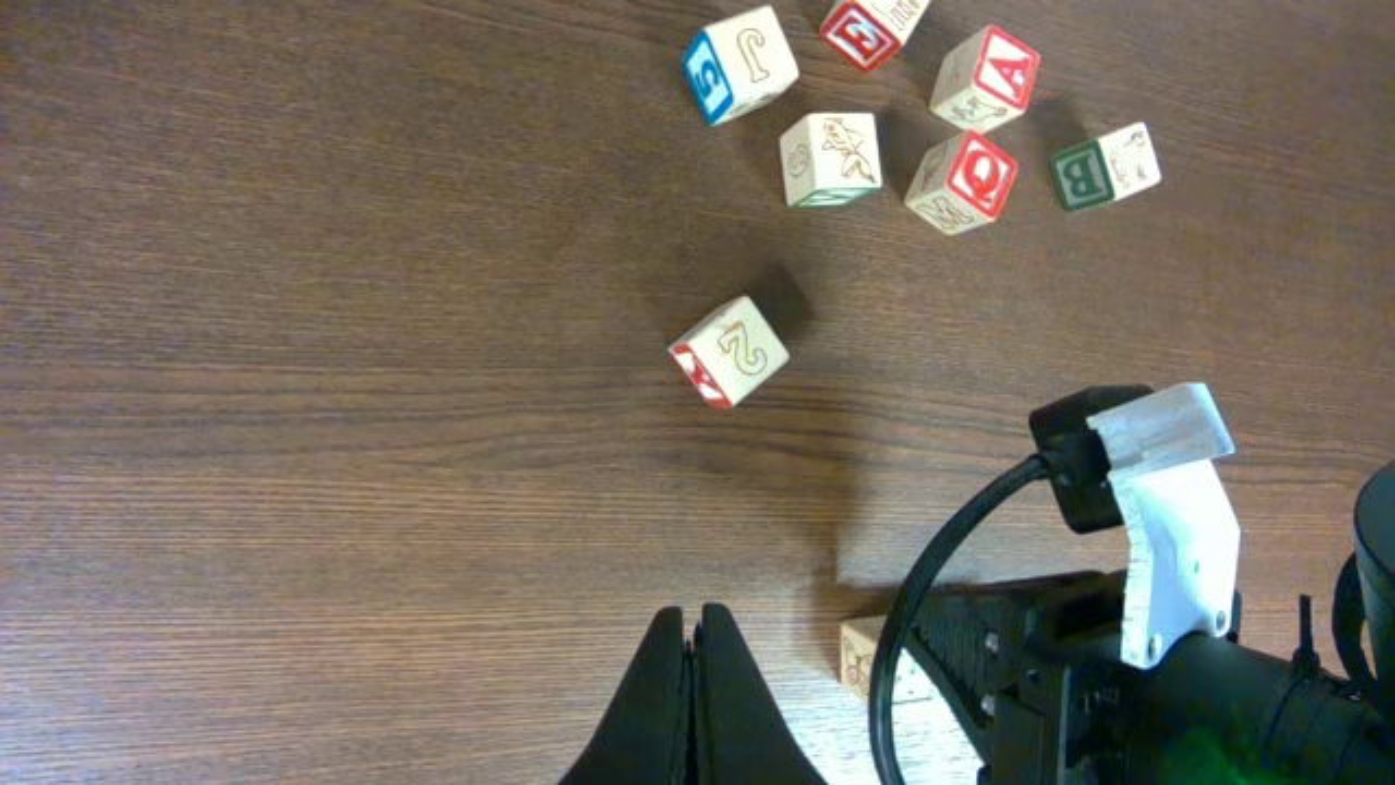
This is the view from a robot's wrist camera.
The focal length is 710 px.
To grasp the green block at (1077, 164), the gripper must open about 2.5 centimetres.
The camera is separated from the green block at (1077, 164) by 34.0 centimetres.
